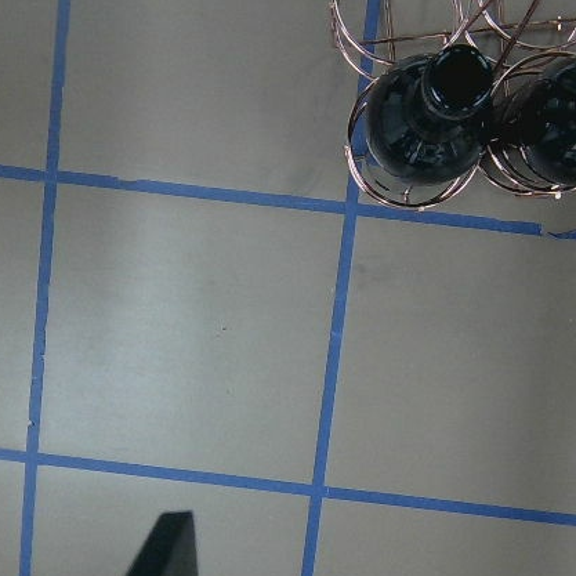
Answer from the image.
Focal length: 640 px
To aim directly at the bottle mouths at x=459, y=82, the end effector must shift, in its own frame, up.
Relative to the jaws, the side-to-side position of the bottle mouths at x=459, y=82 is 0.036 meters right.
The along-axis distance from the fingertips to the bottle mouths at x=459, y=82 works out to 0.109 meters.
